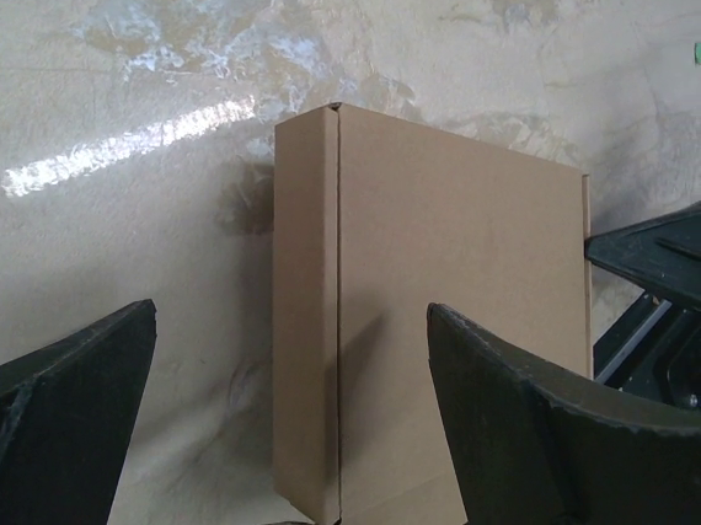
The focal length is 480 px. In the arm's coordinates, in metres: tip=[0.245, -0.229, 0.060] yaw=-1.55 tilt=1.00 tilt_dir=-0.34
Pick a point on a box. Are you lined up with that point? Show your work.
Box: at (401, 217)
Spot straight below the gripper: (271, 309)
Gap right in the picture ≈ 0.043 m
Gap up in the picture ≈ 0.032 m
Picture right, in the arm's axes = (cos(yaw), sin(yaw)) = (cos(-1.55), sin(-1.55)) = (0.021, -1.000)
Picture up, in the arm's axes = (-sin(yaw), cos(yaw)) = (1.000, 0.021)
Move = gap right · picture right + gap up · picture up = 0.043 · (0.021, -1.000) + 0.032 · (1.000, 0.021) = (0.033, -0.042) m
New position = tip + move = (0.245, -0.229) + (0.033, -0.042) = (0.278, -0.271) m
Length of the move = √(0.033² + (-0.042)²) = 0.053 m
Lined up (within 0.02 m)? 0.053 ≥ 0.02, so no
